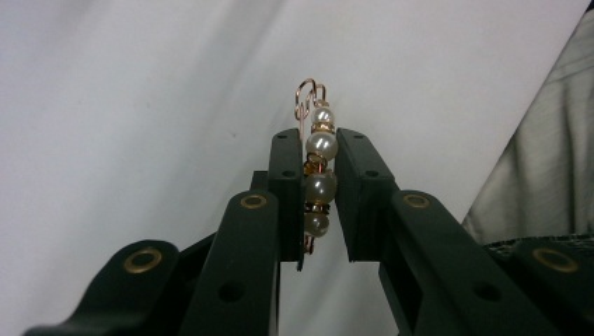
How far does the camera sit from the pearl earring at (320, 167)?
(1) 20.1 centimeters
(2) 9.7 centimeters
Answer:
(2)
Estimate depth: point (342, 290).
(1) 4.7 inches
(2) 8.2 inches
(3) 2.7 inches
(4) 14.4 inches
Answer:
(1)
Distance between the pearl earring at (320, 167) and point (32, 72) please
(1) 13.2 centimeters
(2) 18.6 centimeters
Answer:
(1)
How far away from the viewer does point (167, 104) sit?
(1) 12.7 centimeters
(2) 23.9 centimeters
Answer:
(1)
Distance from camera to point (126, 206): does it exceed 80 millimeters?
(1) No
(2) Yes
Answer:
(2)
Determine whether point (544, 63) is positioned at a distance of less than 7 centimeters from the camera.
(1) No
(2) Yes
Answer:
(1)
